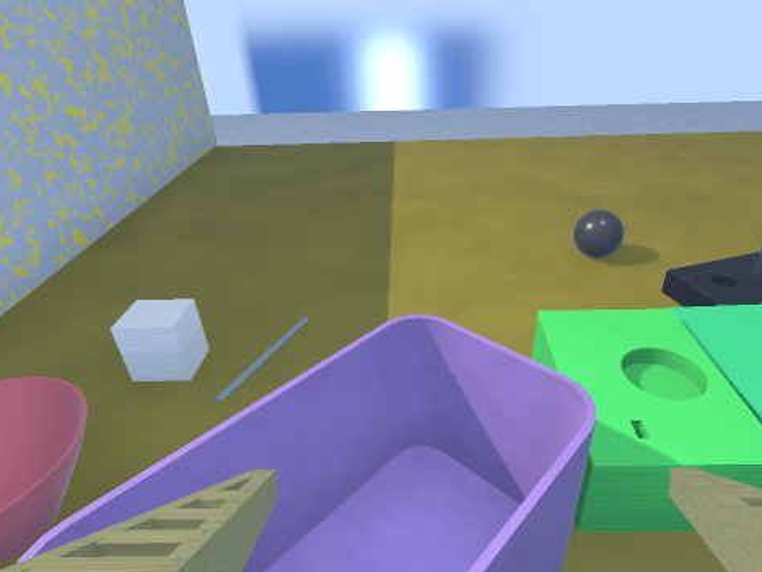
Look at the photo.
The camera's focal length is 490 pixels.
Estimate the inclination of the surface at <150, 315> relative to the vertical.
90°
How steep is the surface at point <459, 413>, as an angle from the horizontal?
90°
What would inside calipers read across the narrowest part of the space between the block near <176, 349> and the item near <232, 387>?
27 mm
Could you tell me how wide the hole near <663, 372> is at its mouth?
36 mm
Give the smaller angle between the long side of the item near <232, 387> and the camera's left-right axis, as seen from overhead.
63°
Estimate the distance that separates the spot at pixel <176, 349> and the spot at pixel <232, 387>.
37 mm
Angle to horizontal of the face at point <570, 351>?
0°
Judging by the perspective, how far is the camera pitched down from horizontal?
30°
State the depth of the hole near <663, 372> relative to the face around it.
9 mm
